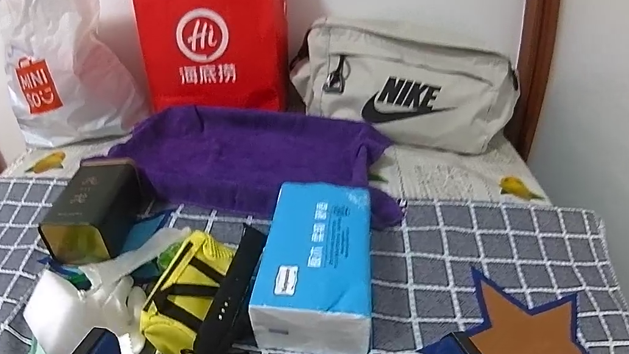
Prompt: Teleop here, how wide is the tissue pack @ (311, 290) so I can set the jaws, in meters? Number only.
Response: 0.085

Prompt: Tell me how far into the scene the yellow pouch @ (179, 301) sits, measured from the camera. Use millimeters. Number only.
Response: 289

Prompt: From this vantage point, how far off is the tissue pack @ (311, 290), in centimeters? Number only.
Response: 26.4

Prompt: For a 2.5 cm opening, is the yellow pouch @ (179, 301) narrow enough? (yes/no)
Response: no

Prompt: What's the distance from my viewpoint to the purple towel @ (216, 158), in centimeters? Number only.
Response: 51.8

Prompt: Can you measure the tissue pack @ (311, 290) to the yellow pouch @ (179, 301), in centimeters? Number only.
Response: 10.6

